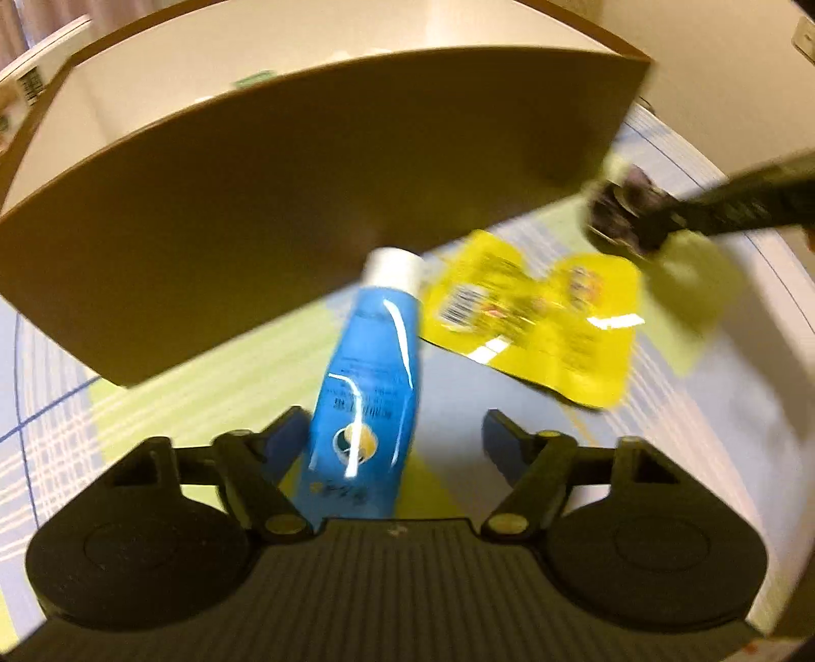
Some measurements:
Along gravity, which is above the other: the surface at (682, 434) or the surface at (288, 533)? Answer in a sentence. The surface at (288, 533) is higher.
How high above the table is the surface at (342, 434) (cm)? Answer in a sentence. It's 2.2 cm up.
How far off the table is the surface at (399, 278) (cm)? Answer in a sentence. Its height is 2.3 cm.
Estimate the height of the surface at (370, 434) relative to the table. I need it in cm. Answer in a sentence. Its height is 2.2 cm.
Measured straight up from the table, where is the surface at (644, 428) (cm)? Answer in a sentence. It's 0.0 cm up.
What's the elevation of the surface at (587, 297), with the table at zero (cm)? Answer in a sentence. It's 2.5 cm up.
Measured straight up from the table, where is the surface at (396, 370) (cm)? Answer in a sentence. Its height is 1.8 cm.
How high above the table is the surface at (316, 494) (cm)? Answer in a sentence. It's 1.8 cm up.
